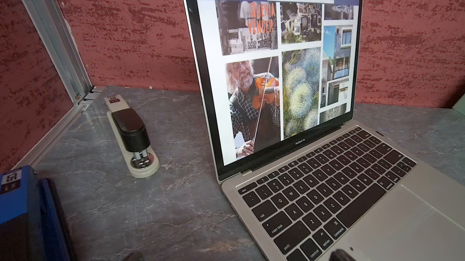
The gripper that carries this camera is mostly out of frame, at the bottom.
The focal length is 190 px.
How far ahead of your fingertips is the wireless mouse receiver seen at [380, 133], counting only the way the gripper faces? Roughly is fine. Tell me briefly.
That'd be 266 millimeters.
how far is the blue-and-black stapler seen at [21, 236] off the gripper centerline, left or right? Roughly is fine. Reply in plain English.
149 millimeters to the left to line up with the blue-and-black stapler seen at [21, 236].
Teleop check — nudging the hand 250 millimeters forward, would it still be short of the beige stapler seen at [132, 137]?
no
Determine the lateral and vertical displacement of the end effector required to align it with the beige stapler seen at [132, 137] in the gripper's frame. Roughly is fine. Use a full sentence.
The move is 115 millimeters to the left and 5 millimeters up.
To get my fingers lined up with the wireless mouse receiver seen at [380, 133], which way and how far do I move sideways? Roughly is fine. Reply in plain English.
Roughly 263 millimeters to the right for the wireless mouse receiver seen at [380, 133].
How much approach distance remains between the fingertips and the blue-and-black stapler seen at [21, 236]? Roughly is fine. Tell me briefly.
About 31 millimeters along the axis.
